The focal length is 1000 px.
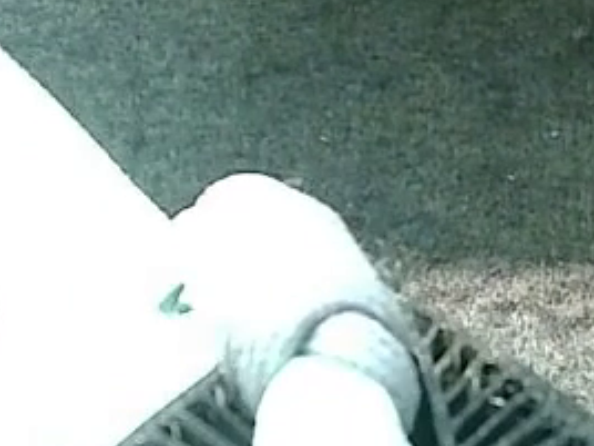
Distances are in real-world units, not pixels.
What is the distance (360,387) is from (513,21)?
0.147m

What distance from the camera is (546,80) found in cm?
21.8

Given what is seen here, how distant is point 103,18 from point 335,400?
165 mm

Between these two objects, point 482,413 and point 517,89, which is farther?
point 517,89

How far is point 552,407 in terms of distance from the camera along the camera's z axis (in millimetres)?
107

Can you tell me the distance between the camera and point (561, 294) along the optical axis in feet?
0.652

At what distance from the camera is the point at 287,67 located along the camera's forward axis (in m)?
0.230

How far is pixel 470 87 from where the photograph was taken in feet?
0.723

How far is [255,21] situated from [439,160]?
5.7cm

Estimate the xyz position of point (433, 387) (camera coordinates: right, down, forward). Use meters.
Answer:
(0.015, 0.018, 0.110)

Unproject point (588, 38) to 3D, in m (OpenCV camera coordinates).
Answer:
(0.066, -0.042, 0.221)

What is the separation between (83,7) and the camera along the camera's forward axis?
0.803 ft

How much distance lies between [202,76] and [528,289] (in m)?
0.089

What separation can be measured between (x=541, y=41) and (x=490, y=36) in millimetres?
12

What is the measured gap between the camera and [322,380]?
0.101m

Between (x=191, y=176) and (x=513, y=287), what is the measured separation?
73 millimetres

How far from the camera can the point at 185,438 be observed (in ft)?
0.344

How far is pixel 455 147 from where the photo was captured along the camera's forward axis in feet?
0.706

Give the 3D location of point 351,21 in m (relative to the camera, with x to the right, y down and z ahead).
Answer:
(0.012, -0.047, 0.233)

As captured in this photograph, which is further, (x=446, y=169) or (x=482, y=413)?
(x=446, y=169)
